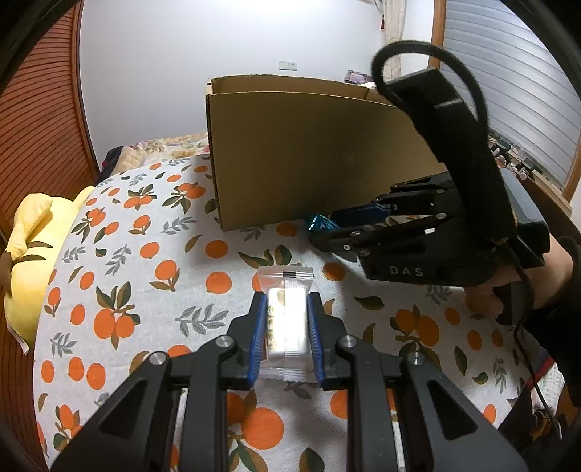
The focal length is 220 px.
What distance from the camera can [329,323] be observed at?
0.297 ft

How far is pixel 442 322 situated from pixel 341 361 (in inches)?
5.35

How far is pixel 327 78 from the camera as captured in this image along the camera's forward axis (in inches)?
69.80

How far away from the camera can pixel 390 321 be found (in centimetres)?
14.8

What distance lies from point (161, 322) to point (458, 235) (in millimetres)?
191

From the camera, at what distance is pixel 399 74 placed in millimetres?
1474

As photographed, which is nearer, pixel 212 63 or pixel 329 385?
pixel 329 385

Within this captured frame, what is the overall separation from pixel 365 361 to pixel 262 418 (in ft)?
0.261

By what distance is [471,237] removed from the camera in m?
0.082

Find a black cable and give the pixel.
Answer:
(521, 346)

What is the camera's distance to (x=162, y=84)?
1.296m

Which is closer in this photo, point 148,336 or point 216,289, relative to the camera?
point 148,336

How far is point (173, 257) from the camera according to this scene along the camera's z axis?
0.175m

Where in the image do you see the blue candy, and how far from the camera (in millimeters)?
(321,222), 193 millimeters

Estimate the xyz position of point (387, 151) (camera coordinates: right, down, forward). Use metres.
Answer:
(0.096, -0.087, 0.191)

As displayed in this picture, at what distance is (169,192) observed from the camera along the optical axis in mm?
245

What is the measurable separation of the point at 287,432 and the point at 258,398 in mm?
27

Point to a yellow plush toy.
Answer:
(29, 254)

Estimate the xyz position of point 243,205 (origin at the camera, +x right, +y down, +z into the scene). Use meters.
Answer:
(-0.039, -0.031, 0.189)

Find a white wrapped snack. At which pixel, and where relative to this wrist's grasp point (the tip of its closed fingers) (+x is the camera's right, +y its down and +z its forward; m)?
(287, 323), offset (0.000, 0.007, -0.022)

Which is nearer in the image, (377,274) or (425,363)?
(425,363)
